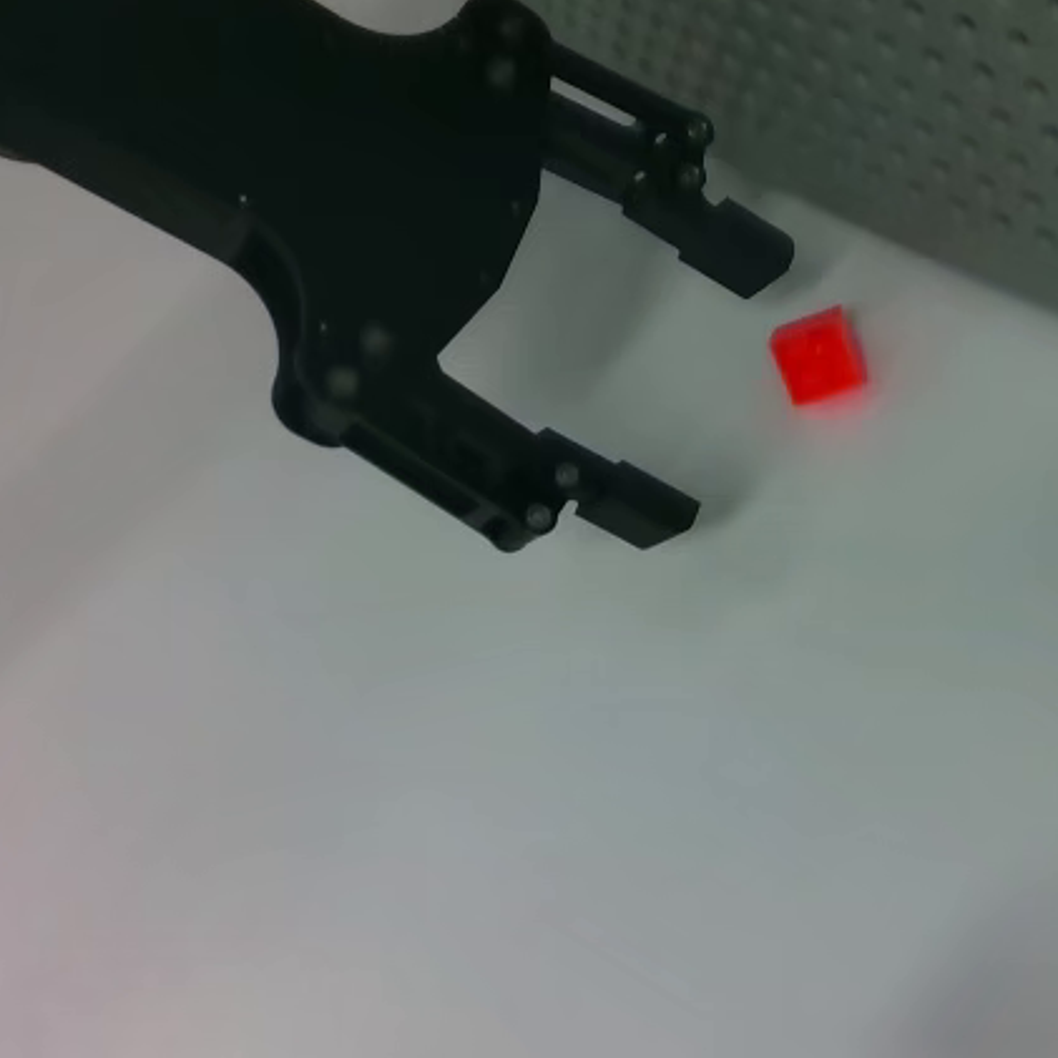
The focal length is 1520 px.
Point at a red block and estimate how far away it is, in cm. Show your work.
Location: (823, 358)
Endpoints: (806, 320), (831, 394)
Apparent size = sqrt((831 - 806)**2 + (394 - 320)**2) = 78 px
True size ~ 1.6 cm
Distance = focal length * true size / apparent size = 1520 * 1.6 / 78 = 31.2 cm
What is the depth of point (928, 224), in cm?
30.1
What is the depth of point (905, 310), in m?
0.324
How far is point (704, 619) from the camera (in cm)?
31.2
